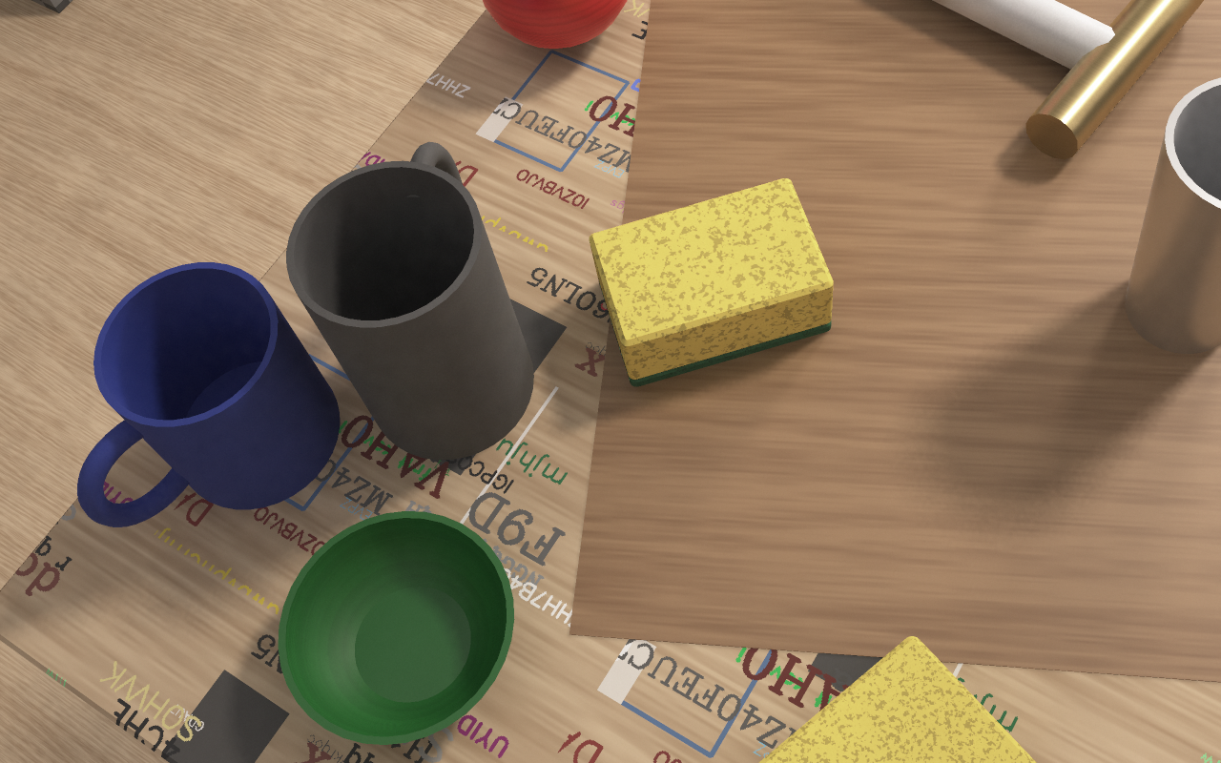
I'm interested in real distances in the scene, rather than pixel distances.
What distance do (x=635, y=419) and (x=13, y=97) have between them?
58.15 inches

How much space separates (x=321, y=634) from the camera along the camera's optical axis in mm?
535

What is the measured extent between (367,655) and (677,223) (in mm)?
225

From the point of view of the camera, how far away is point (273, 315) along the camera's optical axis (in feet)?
1.732

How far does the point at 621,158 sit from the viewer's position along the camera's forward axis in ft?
2.126

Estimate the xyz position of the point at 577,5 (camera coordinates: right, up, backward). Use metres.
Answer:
(-0.016, 0.181, -0.637)

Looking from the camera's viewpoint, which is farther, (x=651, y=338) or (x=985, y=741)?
(x=651, y=338)

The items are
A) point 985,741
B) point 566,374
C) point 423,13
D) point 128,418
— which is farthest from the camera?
point 423,13

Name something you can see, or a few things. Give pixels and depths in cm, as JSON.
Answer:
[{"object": "mug", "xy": [191, 371], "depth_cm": 59.5}]

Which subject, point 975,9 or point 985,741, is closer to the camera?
point 985,741

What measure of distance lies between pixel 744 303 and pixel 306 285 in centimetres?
17.9

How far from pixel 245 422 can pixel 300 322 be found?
0.110m

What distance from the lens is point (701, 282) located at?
0.562m

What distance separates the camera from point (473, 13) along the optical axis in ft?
5.667

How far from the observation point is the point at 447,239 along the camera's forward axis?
21.85 inches

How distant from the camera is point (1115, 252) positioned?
0.590 metres

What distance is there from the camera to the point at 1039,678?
0.506 m

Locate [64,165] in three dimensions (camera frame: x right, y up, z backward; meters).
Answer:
(-0.697, 0.276, -1.688)
